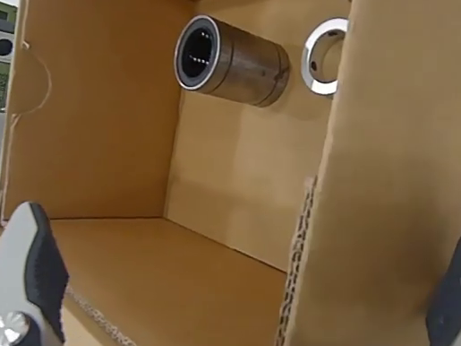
**What's your best estimate of how long the cylinder at (x=229, y=61) is?**
Best guess, 8cm.

**To pick up the cylinder at (x=229, y=61), how wide is it across?**
That'd be about 5cm.

**How far is the cylinder at (x=229, y=61) from where the picture was taken?**
The camera is 28cm from the cylinder at (x=229, y=61).

